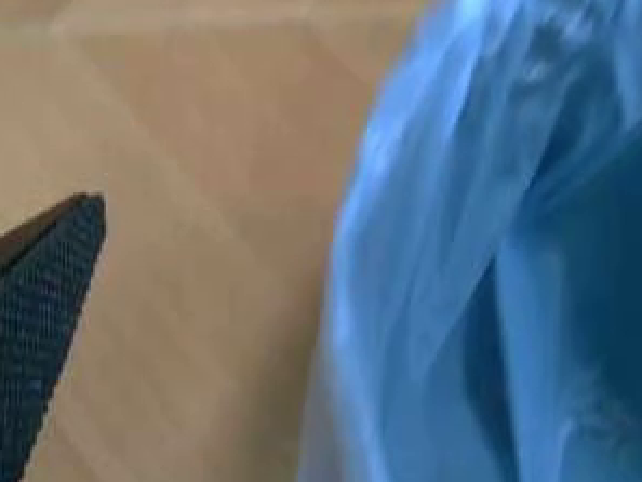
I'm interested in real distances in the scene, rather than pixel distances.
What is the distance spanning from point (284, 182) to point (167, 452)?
16.3 cm

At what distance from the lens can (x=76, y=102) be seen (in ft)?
1.773

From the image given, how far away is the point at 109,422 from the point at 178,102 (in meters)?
0.190

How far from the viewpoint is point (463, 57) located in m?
0.237

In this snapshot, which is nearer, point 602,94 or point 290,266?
point 602,94

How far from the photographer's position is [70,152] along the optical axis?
52.5 cm

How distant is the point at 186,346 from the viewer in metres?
0.468

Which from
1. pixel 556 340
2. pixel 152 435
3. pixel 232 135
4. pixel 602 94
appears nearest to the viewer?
pixel 602 94

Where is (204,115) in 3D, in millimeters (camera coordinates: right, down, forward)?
(-88, -72, 533)

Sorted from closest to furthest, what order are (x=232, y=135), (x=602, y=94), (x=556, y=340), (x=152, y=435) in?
(x=602, y=94)
(x=556, y=340)
(x=152, y=435)
(x=232, y=135)

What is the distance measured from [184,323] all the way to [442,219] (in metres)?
0.244

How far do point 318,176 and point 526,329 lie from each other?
19.9 cm

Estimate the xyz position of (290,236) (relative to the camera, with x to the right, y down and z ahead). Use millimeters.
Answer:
(-20, -3, 494)

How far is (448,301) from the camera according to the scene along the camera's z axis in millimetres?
314

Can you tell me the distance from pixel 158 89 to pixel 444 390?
299mm

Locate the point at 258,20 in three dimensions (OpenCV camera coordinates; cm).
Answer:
(-5.0, -13.4, 56.5)

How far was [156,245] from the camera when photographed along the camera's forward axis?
0.495m

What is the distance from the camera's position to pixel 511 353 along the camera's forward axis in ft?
1.172

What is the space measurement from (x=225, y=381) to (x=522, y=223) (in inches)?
8.56

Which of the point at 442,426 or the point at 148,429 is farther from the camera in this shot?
the point at 148,429

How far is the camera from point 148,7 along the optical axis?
22.56 inches

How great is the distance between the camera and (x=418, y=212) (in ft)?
0.829

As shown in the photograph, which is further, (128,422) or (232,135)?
(232,135)
